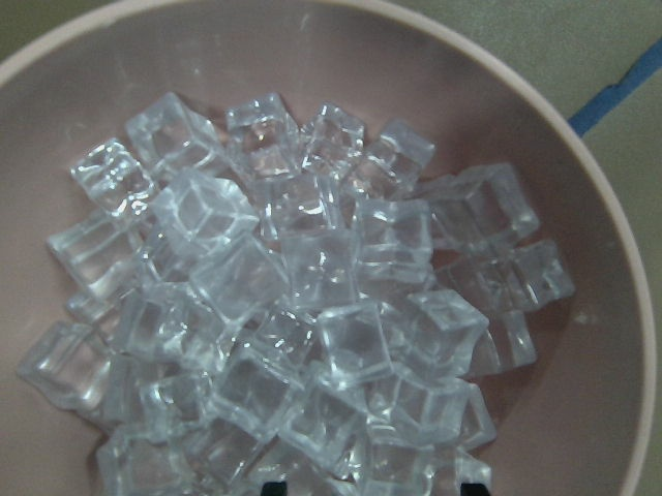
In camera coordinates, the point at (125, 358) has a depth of 0.165 m.
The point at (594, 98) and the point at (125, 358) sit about 0.220 m from each other.
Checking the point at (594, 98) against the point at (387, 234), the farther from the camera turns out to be the point at (594, 98).
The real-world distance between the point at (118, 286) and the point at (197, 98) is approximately 0.070 m.
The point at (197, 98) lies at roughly 0.152 m from the camera.
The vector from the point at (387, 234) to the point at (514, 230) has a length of 0.040 m.
